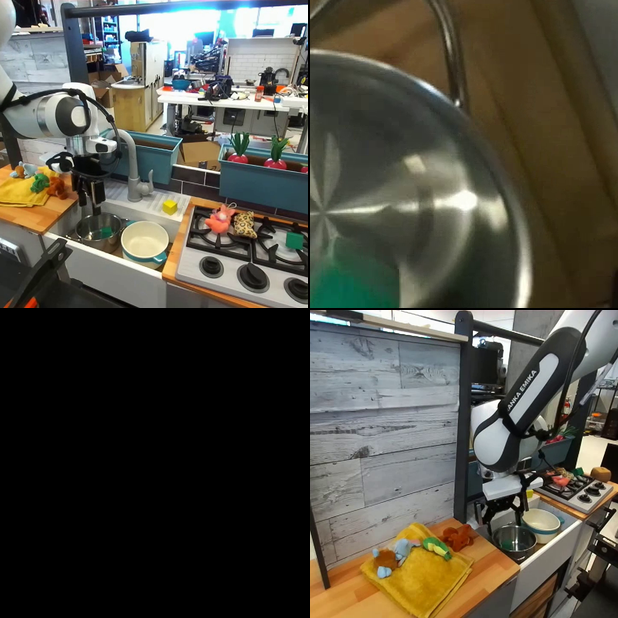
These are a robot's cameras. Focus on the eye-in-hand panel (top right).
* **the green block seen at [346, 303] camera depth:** 22.8 centimeters.
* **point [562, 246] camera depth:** 25.2 centimeters.
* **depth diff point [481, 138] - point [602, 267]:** -6.1 centimeters.
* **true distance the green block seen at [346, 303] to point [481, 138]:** 7.8 centimeters.
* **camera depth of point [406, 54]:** 24.4 centimeters.
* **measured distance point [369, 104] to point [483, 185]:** 4.6 centimeters.
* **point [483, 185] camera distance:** 21.6 centimeters.
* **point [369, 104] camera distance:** 22.6 centimeters.
